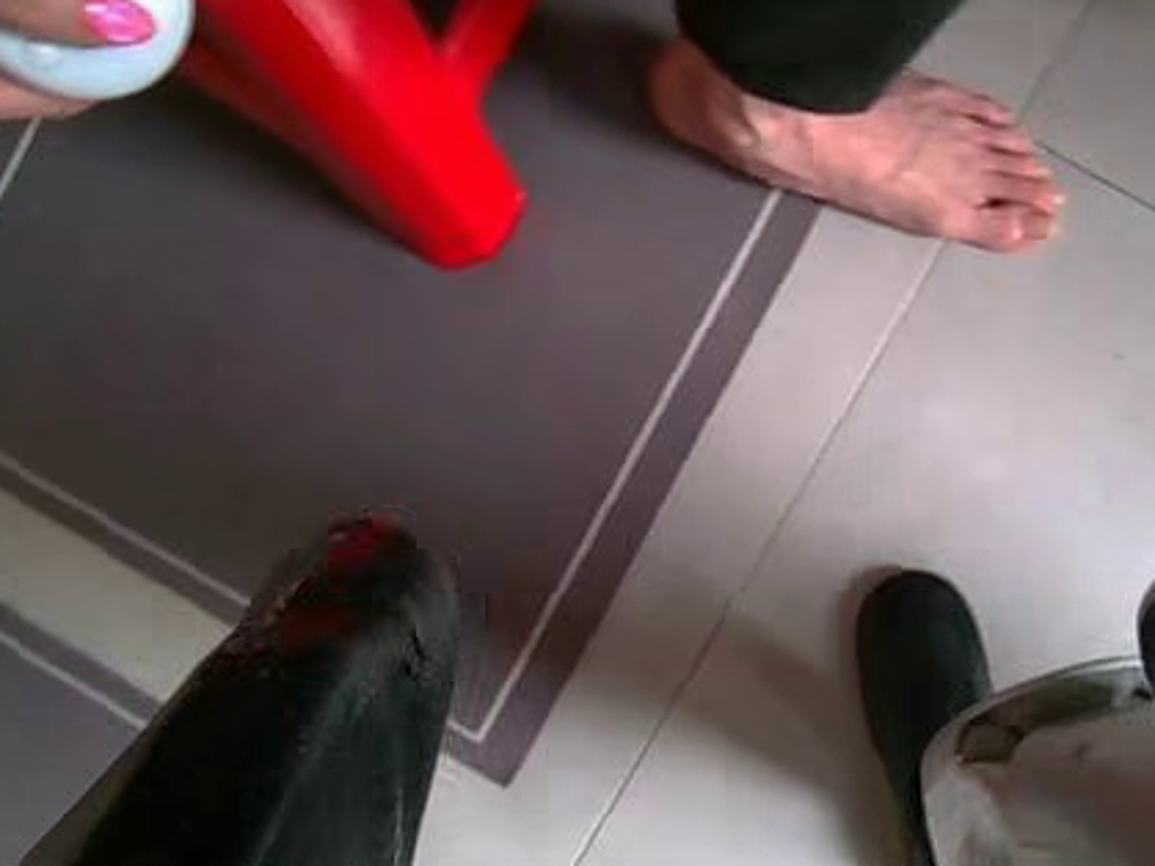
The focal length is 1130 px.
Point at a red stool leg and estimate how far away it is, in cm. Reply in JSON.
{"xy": [304, 17], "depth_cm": 40.1}
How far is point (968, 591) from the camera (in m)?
0.641
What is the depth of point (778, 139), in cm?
57.6
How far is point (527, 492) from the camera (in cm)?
64.9
